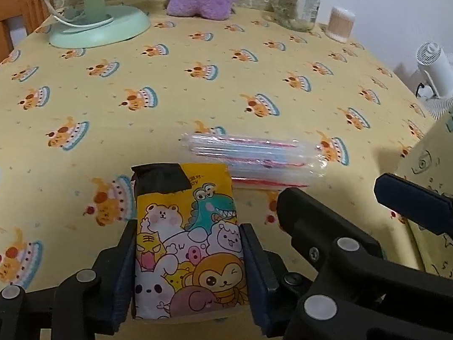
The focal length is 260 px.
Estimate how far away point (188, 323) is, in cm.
11.6
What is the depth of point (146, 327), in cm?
11.3
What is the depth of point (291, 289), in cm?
6.7
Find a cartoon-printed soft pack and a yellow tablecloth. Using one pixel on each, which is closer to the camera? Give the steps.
Cartoon-printed soft pack: at (189, 245), depth ≈ 10.0 cm
Yellow tablecloth: at (142, 101), depth ≈ 23.9 cm
Comparison: 10.0 < 23.9
Closer: cartoon-printed soft pack
